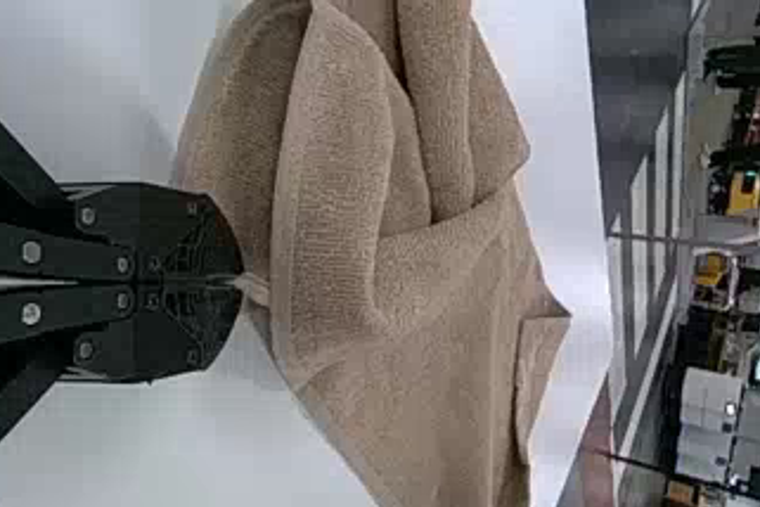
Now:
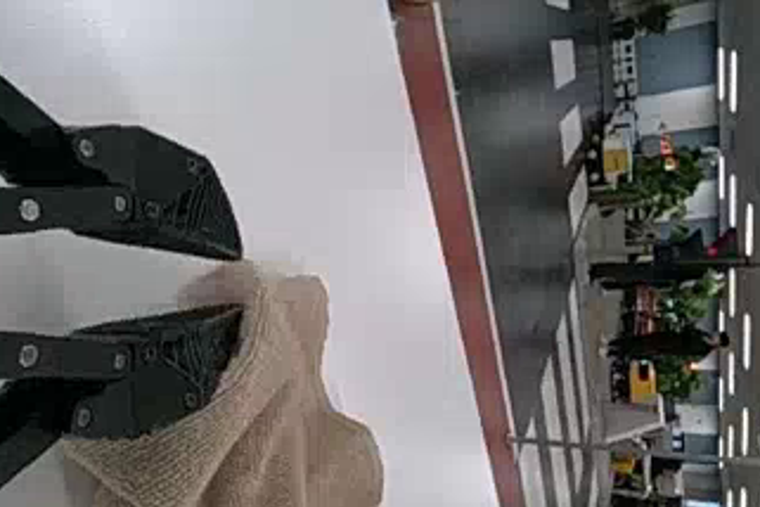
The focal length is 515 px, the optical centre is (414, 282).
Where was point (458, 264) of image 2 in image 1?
hidden
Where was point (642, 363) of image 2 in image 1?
[748, 175]
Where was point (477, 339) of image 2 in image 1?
hidden
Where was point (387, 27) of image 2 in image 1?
out of view
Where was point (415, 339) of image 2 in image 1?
out of view
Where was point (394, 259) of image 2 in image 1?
out of view
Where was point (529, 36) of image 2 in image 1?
out of view
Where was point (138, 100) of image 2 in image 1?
out of view
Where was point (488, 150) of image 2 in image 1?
out of view
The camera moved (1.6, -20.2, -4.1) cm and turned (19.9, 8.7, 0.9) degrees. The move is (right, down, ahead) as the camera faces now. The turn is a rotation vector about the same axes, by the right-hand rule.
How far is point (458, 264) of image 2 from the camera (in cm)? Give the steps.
Same point in image 1: hidden, so can't triangulate
Depth: about 286.9 cm
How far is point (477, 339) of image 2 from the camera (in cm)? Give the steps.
Same point in image 1: hidden, so can't triangulate
Depth: about 312.2 cm
